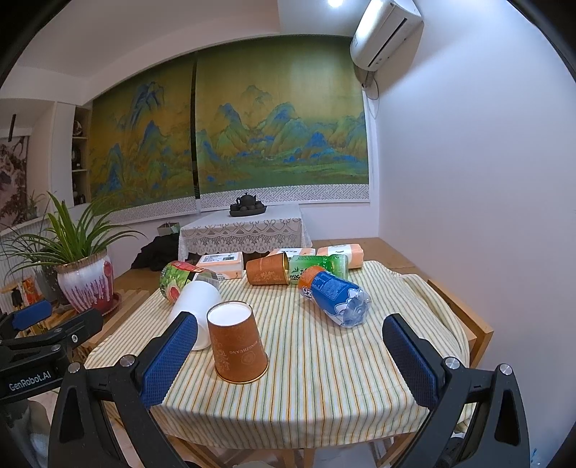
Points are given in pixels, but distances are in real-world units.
distance from the point at (175, 90) to the point at (189, 204) is roughly 117cm
From the look of it, the point at (220, 71) is 147cm from the camera.
Weighing the point at (477, 284) against the point at (252, 104) for camera distance, the nearer is the point at (477, 284).
